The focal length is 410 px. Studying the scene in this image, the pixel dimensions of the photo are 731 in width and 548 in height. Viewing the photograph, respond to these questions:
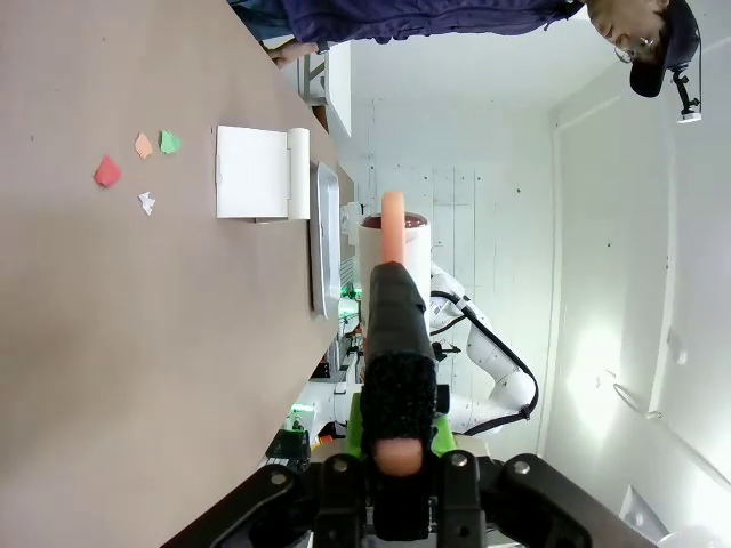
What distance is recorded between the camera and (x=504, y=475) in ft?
0.295

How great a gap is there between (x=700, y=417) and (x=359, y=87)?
362.2 cm

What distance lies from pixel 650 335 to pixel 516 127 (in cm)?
242.6

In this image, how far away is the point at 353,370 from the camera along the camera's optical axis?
257.4 centimetres

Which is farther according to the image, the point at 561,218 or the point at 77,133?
the point at 561,218

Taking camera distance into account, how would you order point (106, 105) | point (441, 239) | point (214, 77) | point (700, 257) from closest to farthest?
point (106, 105)
point (214, 77)
point (700, 257)
point (441, 239)

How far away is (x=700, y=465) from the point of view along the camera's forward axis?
1458mm

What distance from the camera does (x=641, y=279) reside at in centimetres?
226.4

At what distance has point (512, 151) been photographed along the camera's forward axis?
3.722 meters

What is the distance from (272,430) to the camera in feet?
1.940

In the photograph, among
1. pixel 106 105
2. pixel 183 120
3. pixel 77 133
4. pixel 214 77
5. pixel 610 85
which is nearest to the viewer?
pixel 77 133

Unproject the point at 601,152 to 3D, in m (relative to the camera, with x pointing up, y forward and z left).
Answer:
(0.996, 2.767, -1.836)

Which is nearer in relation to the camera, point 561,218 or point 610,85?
point 610,85

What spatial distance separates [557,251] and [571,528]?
408.5cm

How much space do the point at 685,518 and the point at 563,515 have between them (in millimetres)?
2469

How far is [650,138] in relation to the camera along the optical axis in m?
2.068

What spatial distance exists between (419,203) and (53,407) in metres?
3.814

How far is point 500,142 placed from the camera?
3719mm

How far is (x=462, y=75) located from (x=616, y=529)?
3.617 meters

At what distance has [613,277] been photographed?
8.653 ft

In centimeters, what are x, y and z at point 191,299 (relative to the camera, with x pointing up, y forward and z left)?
(-1.8, 36.7, 16.4)

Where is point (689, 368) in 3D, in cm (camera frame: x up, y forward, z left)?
(-47.1, 170.7, -173.5)

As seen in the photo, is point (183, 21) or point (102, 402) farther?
point (183, 21)
